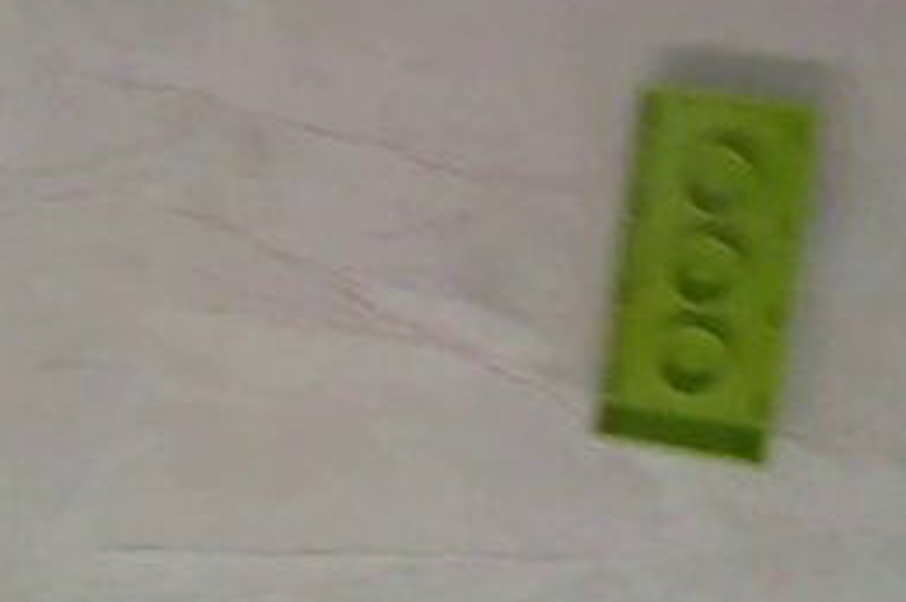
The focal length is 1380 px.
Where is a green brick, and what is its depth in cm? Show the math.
Location: (725, 166)
Opposite edges: (680, 447), (733, 97)
Span in the image = √((733 - 680)² + (447 - 97)²) = 354 px
Physical span ≈ 6.3 cm
Depth = focal length · physical span / span in the image = 1380 · 6.3 / 354 = 24.6 cm
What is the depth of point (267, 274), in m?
0.273
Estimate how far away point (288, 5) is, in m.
0.272
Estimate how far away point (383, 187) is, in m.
0.267
